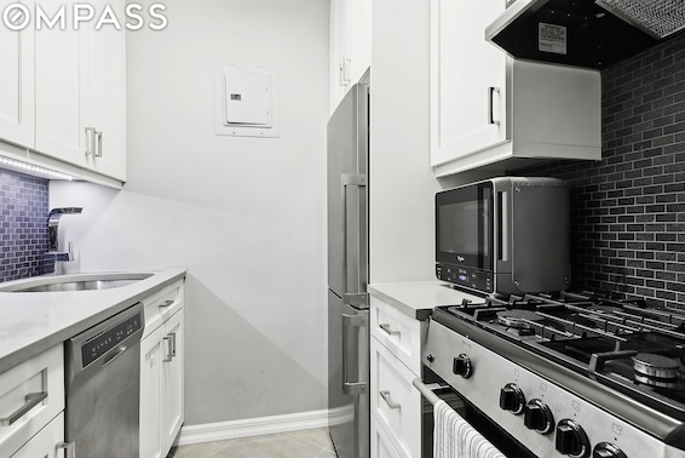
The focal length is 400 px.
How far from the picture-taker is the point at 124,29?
220 cm

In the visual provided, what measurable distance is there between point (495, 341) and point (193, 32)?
7.64 ft

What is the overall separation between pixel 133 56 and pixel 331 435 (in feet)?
7.80

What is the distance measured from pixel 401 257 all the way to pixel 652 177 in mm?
898

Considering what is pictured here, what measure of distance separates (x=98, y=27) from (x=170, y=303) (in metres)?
1.31

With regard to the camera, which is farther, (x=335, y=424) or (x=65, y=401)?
(x=335, y=424)

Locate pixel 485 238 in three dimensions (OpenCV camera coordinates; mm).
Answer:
(476, 31, 1350)

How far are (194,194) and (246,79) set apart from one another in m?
0.74

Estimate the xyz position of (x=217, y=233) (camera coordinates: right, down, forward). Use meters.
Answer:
(-0.73, 0.03, 2.34)

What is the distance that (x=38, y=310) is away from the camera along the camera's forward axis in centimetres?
109

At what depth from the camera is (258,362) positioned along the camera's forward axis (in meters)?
2.37

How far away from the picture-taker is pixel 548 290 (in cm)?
133

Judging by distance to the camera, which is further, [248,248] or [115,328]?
[248,248]

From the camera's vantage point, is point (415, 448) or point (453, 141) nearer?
point (415, 448)

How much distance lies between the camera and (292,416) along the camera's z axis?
7.84 ft

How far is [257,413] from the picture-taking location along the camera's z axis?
2359 millimetres

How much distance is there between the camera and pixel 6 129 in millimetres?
1176

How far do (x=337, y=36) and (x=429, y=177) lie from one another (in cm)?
109

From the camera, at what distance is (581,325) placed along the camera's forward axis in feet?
3.00

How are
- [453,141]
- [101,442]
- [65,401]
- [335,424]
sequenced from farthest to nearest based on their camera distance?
[335,424]
[453,141]
[101,442]
[65,401]

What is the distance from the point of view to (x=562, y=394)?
0.63 meters

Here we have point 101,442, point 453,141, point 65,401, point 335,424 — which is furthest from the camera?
point 335,424

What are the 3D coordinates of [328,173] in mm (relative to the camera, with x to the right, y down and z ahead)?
(-82, -318, 2360)
